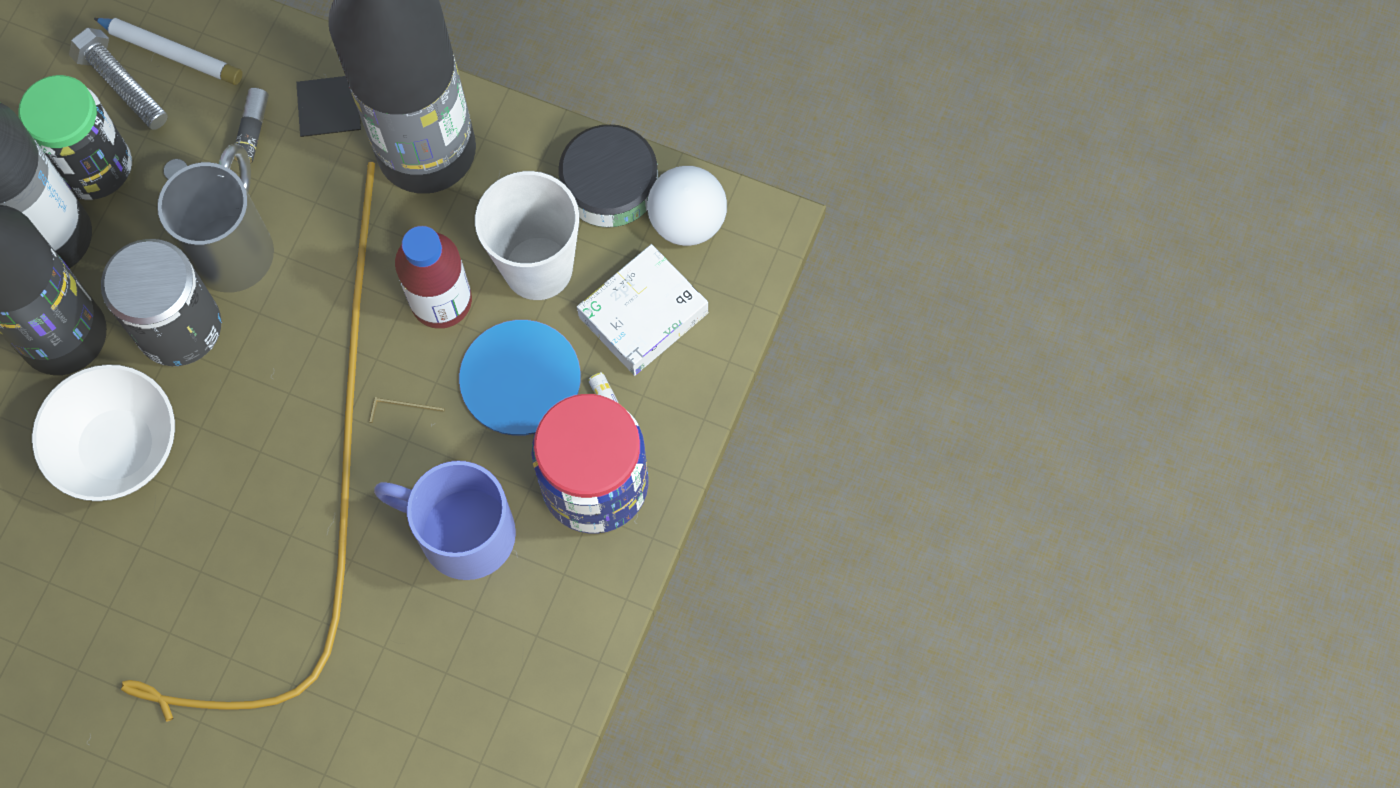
[INFO] distance the surface at <622, 414> to the coaster at <518, 375>: 0.16 meters.
[INFO] the box at <643, 309> to the bowl at <103, 432> dist: 0.46 meters.
[INFO] the can at <161, 302> camera depth: 1.68 meters.
[INFO] the bowl at <103, 432> distance to camera: 1.76 meters.
[INFO] measured depth of the coaster at <518, 375>: 1.77 meters.
[INFO] greater camera distance (the surface at <968, 530>, the box at <643, 309>): The surface at <968, 530>.
[INFO] Distance (the can at <161, 302>, the surface at <551, 348>): 0.32 meters.
